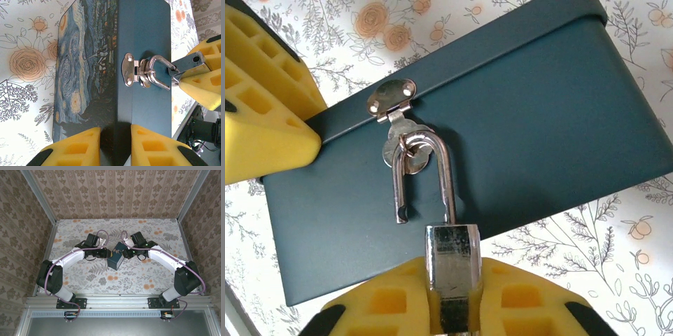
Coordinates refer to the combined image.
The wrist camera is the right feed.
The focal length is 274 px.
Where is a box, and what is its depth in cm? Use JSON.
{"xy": [526, 119], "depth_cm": 9.8}
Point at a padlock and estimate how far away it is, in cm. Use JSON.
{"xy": [450, 269], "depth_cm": 7.2}
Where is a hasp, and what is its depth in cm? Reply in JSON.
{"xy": [393, 98], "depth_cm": 10.9}
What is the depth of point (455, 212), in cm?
9.1
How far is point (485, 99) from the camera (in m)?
0.10
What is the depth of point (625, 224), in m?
0.19
